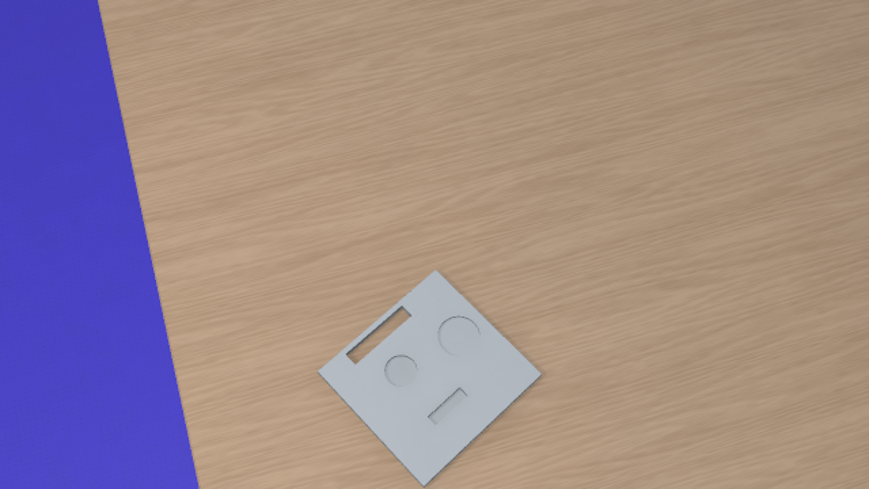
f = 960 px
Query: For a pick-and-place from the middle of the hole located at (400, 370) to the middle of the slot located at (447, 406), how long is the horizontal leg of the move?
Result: about 0.056 m
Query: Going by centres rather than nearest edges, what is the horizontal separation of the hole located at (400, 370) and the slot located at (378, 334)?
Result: about 0.042 m
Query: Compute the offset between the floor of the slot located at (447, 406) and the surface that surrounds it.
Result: about 0.005 m
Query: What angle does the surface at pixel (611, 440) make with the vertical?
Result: about 90°
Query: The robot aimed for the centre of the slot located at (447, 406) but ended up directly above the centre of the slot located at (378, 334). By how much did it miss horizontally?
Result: about 0.097 m
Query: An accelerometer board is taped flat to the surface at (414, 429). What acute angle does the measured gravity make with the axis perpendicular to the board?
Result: about 0°
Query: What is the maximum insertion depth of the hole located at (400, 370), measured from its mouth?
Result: about 0.004 m
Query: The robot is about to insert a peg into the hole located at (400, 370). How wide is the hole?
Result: about 0.032 m
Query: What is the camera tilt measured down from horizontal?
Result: about 65°
